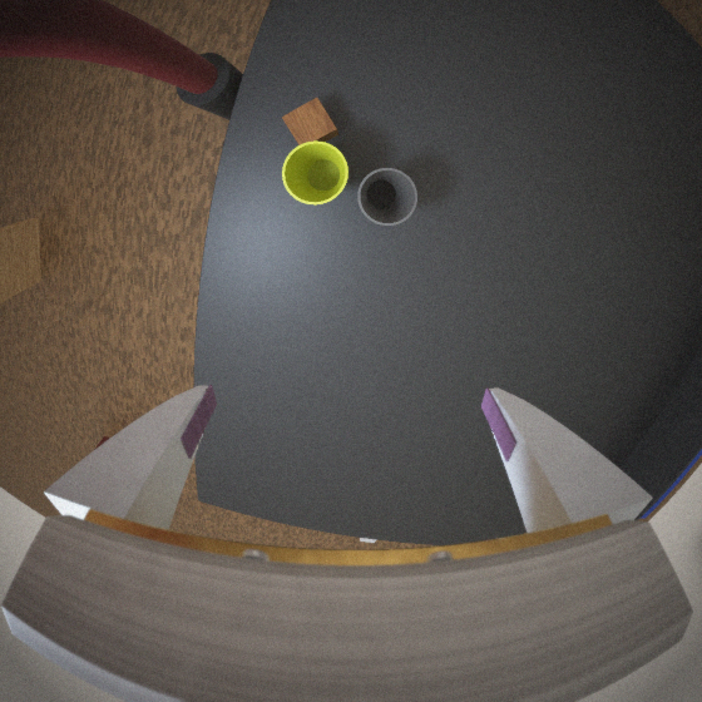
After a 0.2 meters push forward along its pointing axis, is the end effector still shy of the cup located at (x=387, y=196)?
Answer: yes
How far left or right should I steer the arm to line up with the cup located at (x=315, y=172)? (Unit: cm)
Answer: left 5.1 centimeters
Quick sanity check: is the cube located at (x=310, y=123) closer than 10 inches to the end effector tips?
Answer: no
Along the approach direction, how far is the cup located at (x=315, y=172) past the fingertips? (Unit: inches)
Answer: 16.1 inches
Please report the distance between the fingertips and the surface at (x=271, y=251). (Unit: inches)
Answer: 17.0 inches
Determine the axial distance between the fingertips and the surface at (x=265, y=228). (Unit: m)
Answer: 0.412 meters
